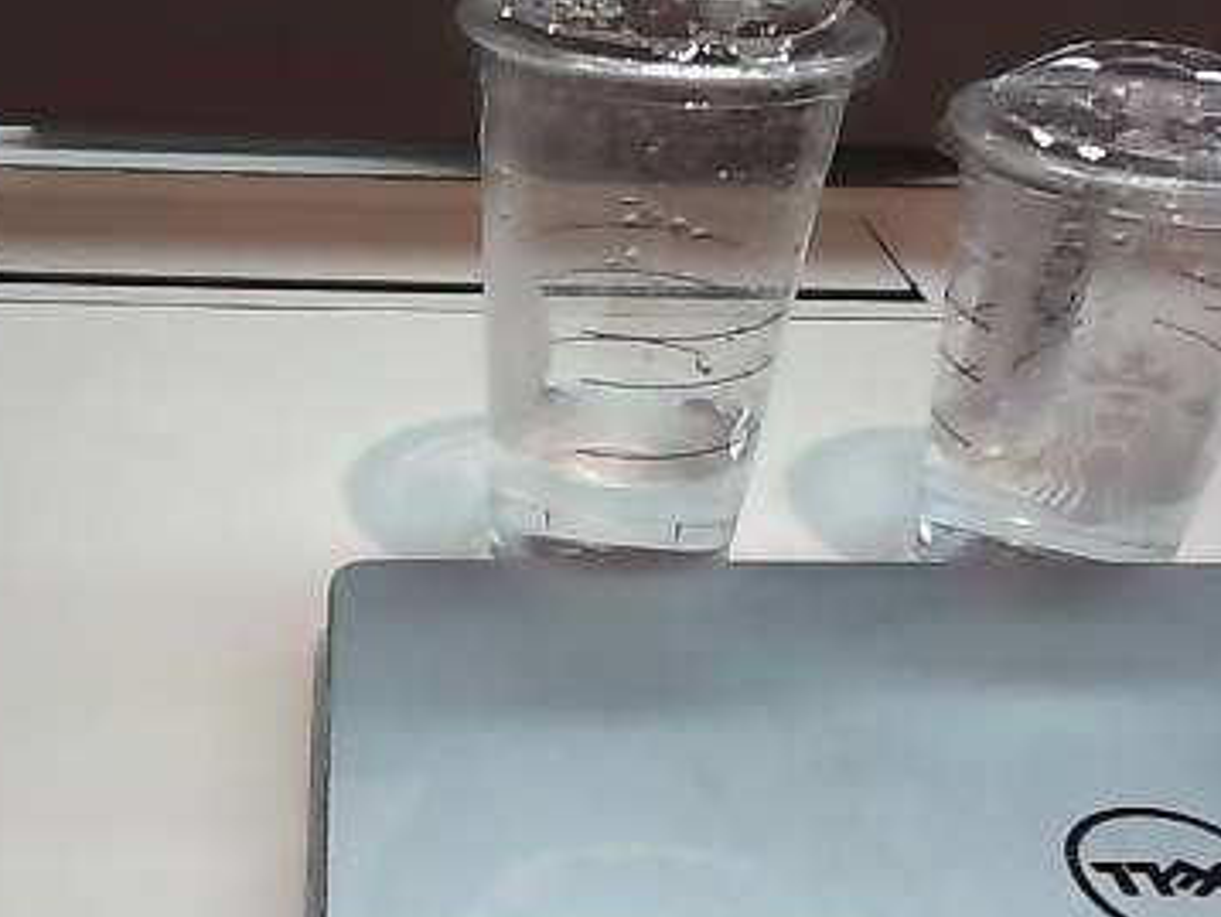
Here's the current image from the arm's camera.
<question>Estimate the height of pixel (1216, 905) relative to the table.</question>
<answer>22mm.</answer>
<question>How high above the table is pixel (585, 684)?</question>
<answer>21mm.</answer>
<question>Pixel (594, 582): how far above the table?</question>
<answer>21mm.</answer>
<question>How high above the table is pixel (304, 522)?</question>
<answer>0mm.</answer>
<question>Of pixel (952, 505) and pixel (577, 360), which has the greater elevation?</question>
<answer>Pixel (577, 360).</answer>
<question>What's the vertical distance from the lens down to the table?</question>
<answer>223mm.</answer>
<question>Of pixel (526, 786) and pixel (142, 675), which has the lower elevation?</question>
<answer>Pixel (142, 675).</answer>
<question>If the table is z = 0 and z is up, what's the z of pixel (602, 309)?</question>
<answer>88mm.</answer>
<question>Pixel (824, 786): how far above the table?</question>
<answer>22mm.</answer>
